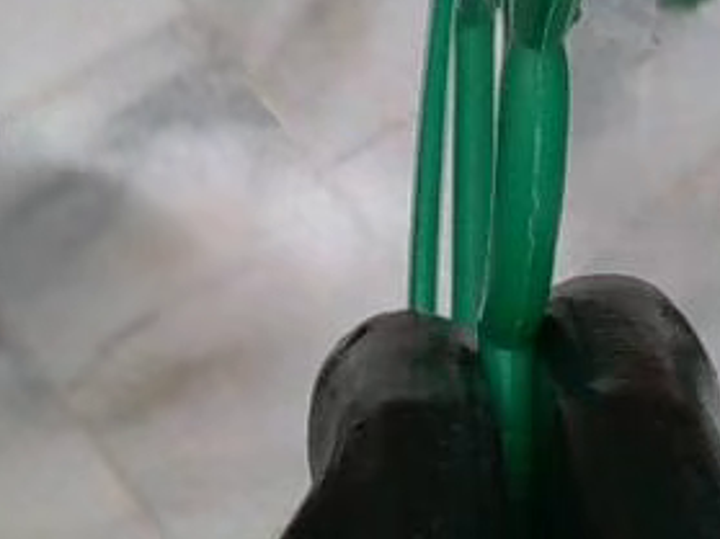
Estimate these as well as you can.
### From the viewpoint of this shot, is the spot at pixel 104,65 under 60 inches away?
yep

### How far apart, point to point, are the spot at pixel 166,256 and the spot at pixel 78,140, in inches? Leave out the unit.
5.1

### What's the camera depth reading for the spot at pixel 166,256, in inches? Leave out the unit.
34.0

